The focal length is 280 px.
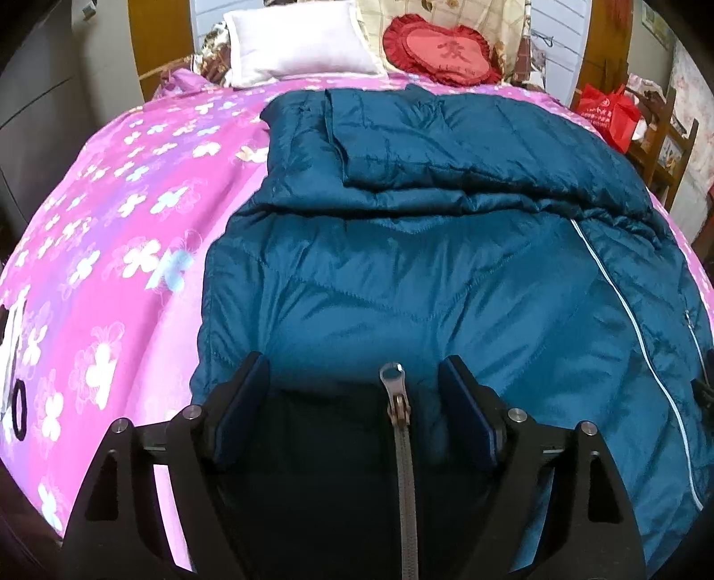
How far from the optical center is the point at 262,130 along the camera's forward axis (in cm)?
29.3

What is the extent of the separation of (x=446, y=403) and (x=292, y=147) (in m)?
0.180

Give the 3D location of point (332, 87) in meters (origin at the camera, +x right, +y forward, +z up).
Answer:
(-0.042, 0.451, 0.423)

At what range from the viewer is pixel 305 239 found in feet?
0.468

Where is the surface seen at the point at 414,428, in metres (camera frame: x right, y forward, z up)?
(0.023, 0.094, -0.052)

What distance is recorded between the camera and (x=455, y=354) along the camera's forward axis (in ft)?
0.357

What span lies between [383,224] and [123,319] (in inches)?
6.90

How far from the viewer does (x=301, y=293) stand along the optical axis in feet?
0.408

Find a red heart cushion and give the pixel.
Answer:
[442, 54]

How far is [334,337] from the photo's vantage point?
114 mm

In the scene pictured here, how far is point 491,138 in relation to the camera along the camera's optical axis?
0.156 m

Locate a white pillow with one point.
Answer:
(295, 45)

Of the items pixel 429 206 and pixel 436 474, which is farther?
pixel 429 206

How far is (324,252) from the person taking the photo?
0.455 ft

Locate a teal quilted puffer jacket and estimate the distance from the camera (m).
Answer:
[402,268], 0.136 m

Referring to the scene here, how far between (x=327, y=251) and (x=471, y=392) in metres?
0.095

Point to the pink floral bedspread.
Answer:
(112, 246)

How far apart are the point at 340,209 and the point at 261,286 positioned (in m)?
0.064

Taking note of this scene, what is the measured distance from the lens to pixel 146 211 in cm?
19.9

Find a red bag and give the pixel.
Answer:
(609, 112)

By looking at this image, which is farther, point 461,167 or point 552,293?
point 461,167
